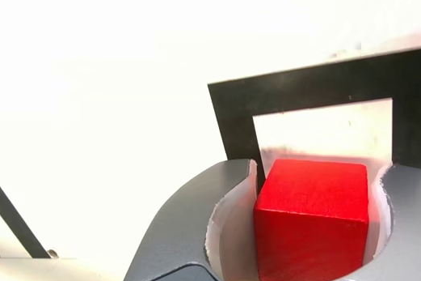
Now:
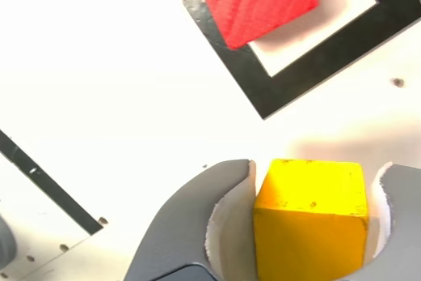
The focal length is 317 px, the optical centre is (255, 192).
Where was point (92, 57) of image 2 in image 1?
[107, 135]
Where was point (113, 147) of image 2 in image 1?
[94, 209]
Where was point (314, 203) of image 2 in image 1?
moved
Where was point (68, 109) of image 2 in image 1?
[57, 159]
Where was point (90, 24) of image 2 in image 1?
[118, 111]
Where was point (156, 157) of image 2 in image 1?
[136, 235]
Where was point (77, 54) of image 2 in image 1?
[91, 125]
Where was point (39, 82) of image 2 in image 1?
[34, 123]
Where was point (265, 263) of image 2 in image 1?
moved
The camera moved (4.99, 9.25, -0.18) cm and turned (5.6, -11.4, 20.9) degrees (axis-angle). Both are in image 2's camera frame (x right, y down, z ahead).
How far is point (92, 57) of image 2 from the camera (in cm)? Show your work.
In image 1: (107, 135)
Lens distortion: small
Without the rotation = (107, 135) rotated by (-5.6, 11.4, -20.9) degrees = (173, 210)
Shift in y = 210 − 57 = 153 px
Pixels from centre = 210 − 192 = 18 px
Depth = (focal length × move down − pixels from centre × move ahead) ÷ shift = (317 × 9.25 − 18 × (-0.18)) ÷ 153 = (2932.25 − (-3.24)) ÷ 153 = 2935.49 ÷ 153 = 19.2 cm
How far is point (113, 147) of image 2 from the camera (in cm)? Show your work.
In image 1: (94, 209)
Lens distortion: small
Without the rotation = (94, 209) rotated by (-5.6, 11.4, -20.9) degrees = (184, 280)
Shift in y = 280 − 147 = 133 px
Pixels from centre = 280 − 192 = 88 px
Depth = (focal length × move down − pixels from centre × move ahead) ÷ shift = (317 × 9.25 − 88 × (-0.18)) ÷ 133 = (2932.25 − (-15.84)) ÷ 133 = 2948.09 ÷ 133 = 22.2 cm
